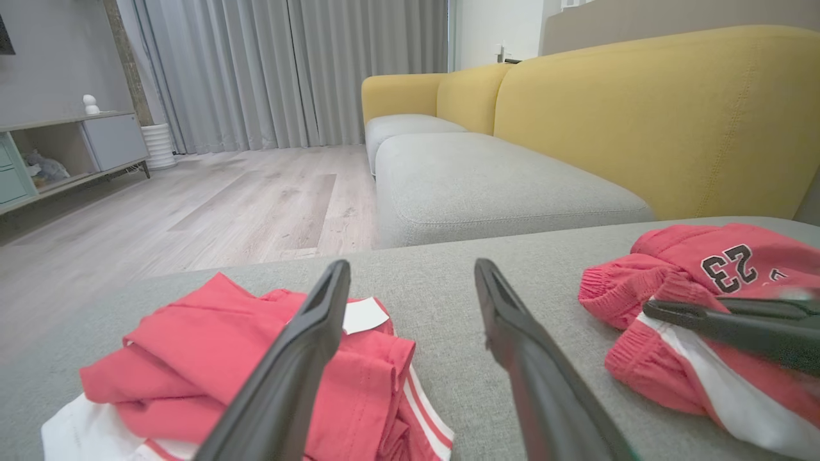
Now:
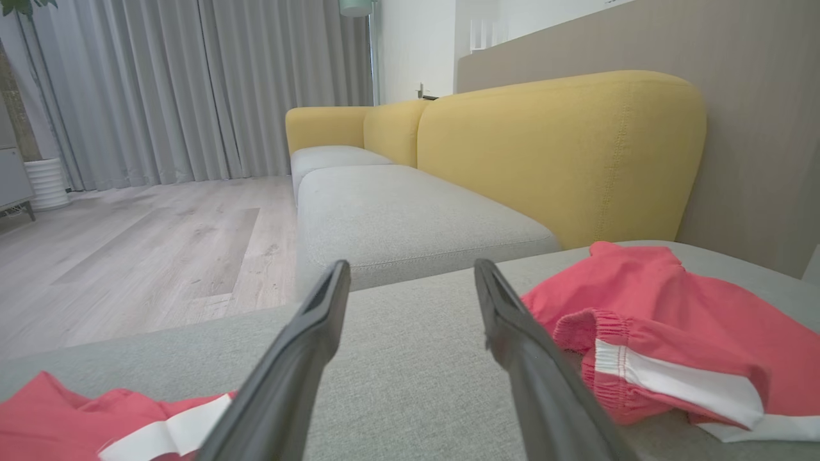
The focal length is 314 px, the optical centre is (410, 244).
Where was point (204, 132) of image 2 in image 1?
[287, 102]
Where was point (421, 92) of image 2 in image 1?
[502, 56]
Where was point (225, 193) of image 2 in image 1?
[305, 159]
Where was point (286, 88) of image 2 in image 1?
[362, 57]
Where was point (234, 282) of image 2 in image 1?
[318, 239]
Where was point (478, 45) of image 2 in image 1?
[570, 1]
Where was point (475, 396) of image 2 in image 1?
[583, 328]
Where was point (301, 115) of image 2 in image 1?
[376, 84]
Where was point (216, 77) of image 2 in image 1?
[298, 47]
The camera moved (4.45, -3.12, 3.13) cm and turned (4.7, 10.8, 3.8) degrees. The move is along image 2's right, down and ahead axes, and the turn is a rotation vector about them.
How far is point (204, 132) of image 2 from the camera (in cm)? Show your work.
Same point in image 1: (287, 102)
Lens distortion: small
Without the rotation = (287, 102) rotated by (-4.7, -10.8, -3.8) degrees = (209, 130)
Parallax in x = 209 − 204 = 5 px, too small to triangulate
Depth ≈ 296.0 cm
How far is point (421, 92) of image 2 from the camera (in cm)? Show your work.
Same point in image 1: (502, 56)
Lens distortion: small
Without the rotation = (502, 56) rotated by (-4.7, -10.8, -3.8) degrees = (427, 91)
Parallax in x = 427 − 421 = 6 px, too small to triangulate
Depth ≈ 217.3 cm
